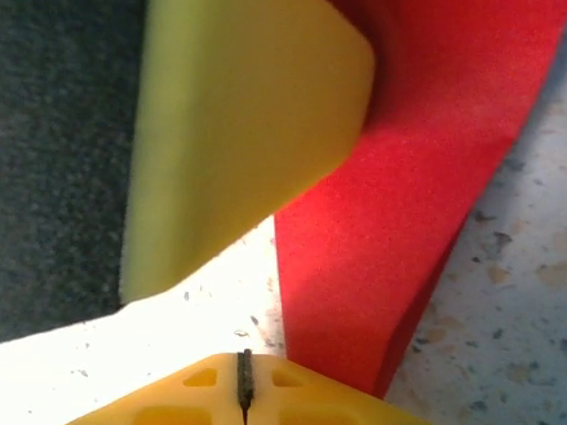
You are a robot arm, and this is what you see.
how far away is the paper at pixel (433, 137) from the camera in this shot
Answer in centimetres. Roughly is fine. 7 centimetres from the camera.
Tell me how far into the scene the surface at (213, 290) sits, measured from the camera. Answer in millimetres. Approximately 104 millimetres.
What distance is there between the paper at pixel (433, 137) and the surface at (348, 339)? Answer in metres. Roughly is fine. Just about 0.04 metres.
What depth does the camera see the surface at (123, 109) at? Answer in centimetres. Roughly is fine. Somewhere near 4 centimetres.
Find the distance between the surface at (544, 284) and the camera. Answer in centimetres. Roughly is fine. Roughly 7 centimetres.
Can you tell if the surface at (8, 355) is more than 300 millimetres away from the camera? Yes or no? No
